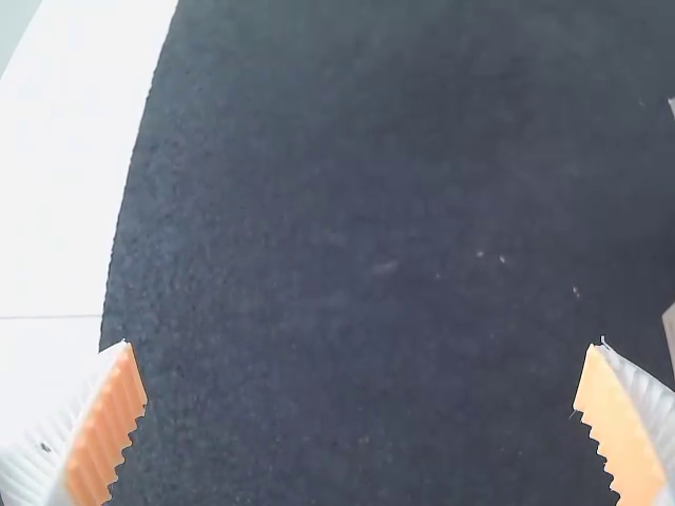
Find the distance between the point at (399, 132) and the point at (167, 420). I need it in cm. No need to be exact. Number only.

29

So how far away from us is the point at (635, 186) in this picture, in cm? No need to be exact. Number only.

44

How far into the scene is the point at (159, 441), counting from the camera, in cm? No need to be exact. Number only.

36

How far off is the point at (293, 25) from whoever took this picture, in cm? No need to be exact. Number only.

55

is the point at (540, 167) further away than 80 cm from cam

no

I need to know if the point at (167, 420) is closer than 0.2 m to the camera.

no

